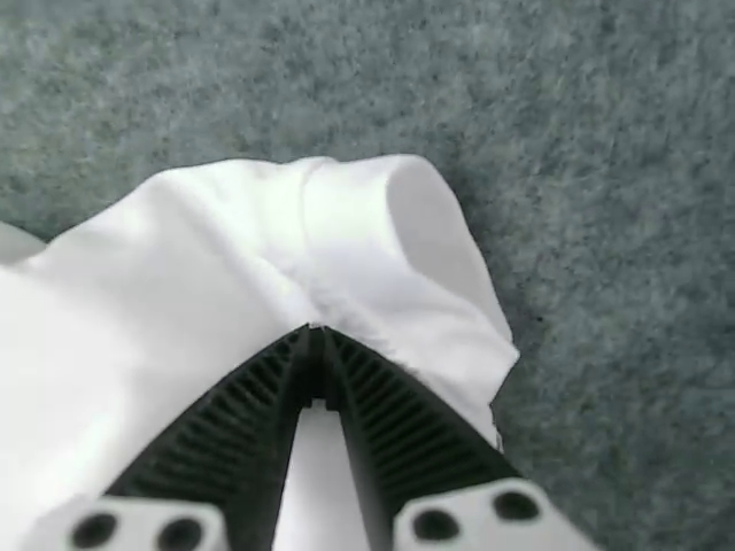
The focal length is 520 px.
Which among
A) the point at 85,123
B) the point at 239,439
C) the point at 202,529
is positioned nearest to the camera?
the point at 202,529

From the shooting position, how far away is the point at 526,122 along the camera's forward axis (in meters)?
0.109

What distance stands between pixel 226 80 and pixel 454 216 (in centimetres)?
5.6

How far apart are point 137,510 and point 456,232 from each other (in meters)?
0.077

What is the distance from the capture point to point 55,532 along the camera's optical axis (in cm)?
6.9

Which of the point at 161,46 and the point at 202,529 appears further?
the point at 161,46

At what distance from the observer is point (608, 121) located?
0.107 meters

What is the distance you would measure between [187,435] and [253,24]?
82 millimetres

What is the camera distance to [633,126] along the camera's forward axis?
0.107 metres

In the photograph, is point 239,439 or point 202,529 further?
point 239,439

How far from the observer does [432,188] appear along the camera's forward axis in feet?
0.362

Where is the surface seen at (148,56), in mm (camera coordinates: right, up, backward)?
(-45, 45, -111)

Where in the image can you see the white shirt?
(265,246)

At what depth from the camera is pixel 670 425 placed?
4.91 inches

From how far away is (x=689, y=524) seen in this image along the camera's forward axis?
5.20 inches

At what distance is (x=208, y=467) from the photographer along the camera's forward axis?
87 mm

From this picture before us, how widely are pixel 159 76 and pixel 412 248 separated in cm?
6.5

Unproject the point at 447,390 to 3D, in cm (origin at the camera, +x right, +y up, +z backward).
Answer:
(1.9, -2.6, -11.3)
